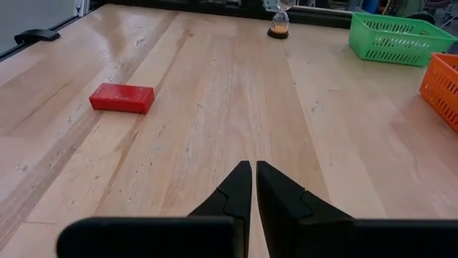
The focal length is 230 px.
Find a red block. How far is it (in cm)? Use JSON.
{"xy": [115, 97], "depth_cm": 26.0}
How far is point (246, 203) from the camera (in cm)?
6.6
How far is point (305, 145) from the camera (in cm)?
25.1
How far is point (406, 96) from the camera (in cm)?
35.0
